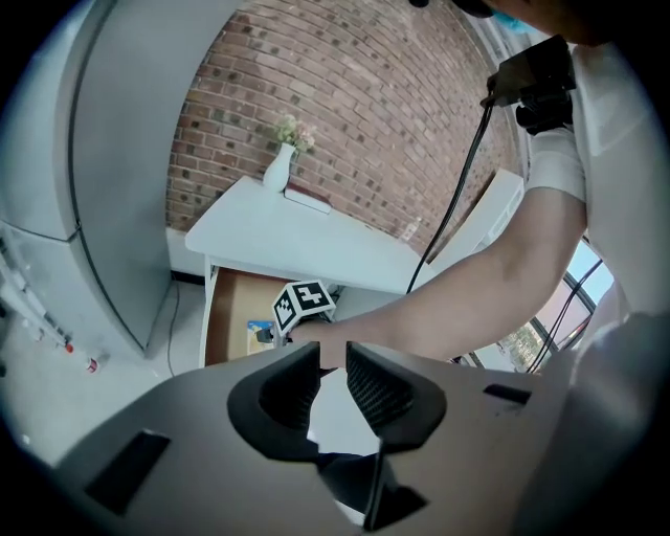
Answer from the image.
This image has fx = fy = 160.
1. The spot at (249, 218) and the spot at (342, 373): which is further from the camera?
The spot at (342, 373).
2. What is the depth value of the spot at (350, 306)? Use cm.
Roughly 123.3 centimeters.
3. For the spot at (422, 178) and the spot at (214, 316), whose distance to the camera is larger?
The spot at (422, 178).
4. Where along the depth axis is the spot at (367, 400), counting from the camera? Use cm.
Roughly 8.1 centimeters.
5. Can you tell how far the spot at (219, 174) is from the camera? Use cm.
Roughly 62.1 centimeters.
